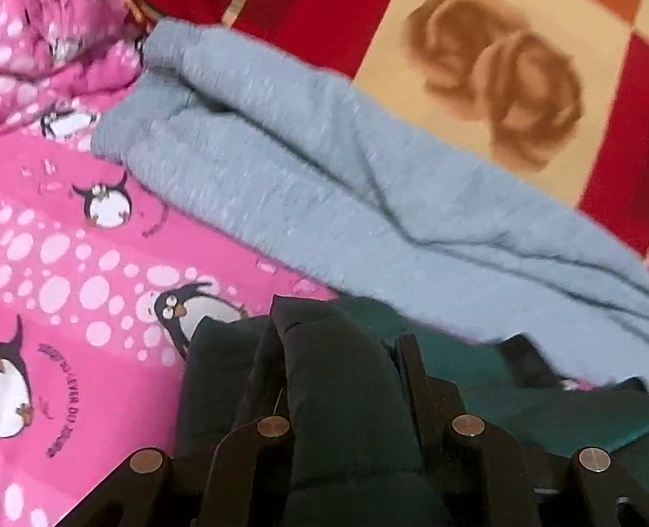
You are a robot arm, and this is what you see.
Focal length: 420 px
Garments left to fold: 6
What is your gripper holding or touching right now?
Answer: My gripper is touching a dark green padded fabric item.
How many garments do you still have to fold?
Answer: I still have 6 garments to fold.
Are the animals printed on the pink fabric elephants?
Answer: No, the animals printed on the pink fabric are penguins.
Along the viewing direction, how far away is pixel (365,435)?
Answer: 84 mm from the camera.
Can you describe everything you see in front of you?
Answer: A dark green padded fabric item is bunched up around my dark gripper fingers at the bottom of the view. Behind it, a light grey-blue piece of cloth lies across a pink fabric printed with penguins and pale dots. At the upper right there is a red and tan checked fabric with a brown rose design.
